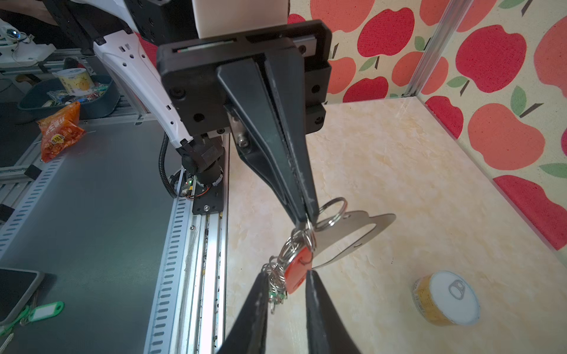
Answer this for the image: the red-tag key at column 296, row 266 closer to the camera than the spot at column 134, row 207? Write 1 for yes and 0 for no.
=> 1
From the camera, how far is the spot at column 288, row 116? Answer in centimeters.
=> around 9.5 cm
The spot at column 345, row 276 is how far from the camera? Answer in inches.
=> around 15.8 in
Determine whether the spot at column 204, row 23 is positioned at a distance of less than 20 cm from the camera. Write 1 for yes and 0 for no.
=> 1
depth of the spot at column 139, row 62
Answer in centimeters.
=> around 34.6 cm
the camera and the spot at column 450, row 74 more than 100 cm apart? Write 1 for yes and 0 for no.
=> 0
